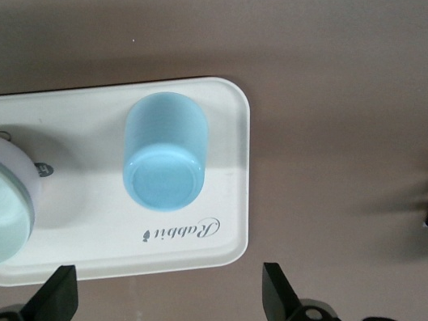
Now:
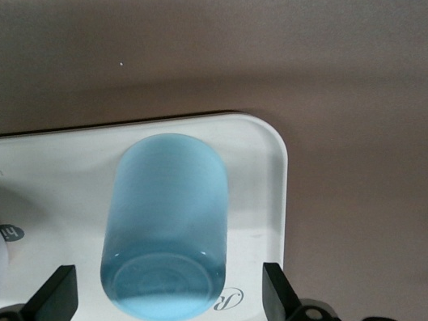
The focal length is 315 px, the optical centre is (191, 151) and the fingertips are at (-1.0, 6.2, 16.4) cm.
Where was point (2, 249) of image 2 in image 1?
[39, 180]
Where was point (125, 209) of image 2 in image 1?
[138, 134]
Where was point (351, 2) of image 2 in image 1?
[291, 1]
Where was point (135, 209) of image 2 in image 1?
[145, 133]
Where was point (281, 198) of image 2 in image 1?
[246, 142]
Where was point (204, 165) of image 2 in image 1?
[191, 112]
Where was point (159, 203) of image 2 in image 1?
[161, 129]
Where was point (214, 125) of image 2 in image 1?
[198, 86]
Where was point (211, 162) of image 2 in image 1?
[196, 111]
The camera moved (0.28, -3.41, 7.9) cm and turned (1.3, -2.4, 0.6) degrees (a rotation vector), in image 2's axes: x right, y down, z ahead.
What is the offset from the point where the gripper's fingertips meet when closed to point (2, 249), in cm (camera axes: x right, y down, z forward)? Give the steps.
Match in image 1: (39, 180)
Lens distortion: small
With the camera's turn undone = (39, 180) rotated by (-1.3, 2.4, -0.6) degrees = (55, 188)
Disparity in y = 188 - 249 = -61 px
Pixels from centre = 188 - 151 = 37 px
Depth = (focal length * move down - pixels from centre * move ahead) / disparity = (315 * (-3.41) - 37 * 7.9) / (-61) = (-1074.15 - 292.3) / (-61) = -1366.45 / (-61) = 22.4 cm
Right of the camera ≈ -13.7 cm
Down from the camera ≈ 7.0 cm
From the fingertips = (right, down, depth) - fingertips = (-13.7, 7.0, 22.4) - (-1.0, 6.2, 16.4) = (-12.7, 0.8, 6.0) cm
Would closing now pinch that exact spot? no
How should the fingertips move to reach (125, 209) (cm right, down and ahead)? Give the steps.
Match in image 1: (138, 134)
Lens distortion: small
With the camera's turn undone = (138, 134) rotated by (-1.3, 2.4, -0.6) degrees = (151, 142)
Disparity in y = 142 - 209 = -67 px
Pixels from centre = 142 - 151 = -9 px
Depth = (focal length * move down - pixels from centre * move ahead) / disparity = (315 * (-3.41) - (-9) * 7.9) / (-67) = (-1074.15 - (-71.1)) / (-67) = -1003.05 / (-67) = 15.0 cm
Right of the camera = (x - centre x) * depth / focal length = (125 - 191) * 15.0 / 315 = -3.1 cm
Down from the camera = (y - centre y) * depth / focal length = (209 - 151) * 15.0 / 315 = 2.8 cm
From the fingertips = (right, down, depth) - fingertips = (-3.1, 2.8, 15.0) - (-1.0, 6.2, 16.4) = (-2.1, -3.4, -1.4) cm
Would closing now pinch that exact spot? no
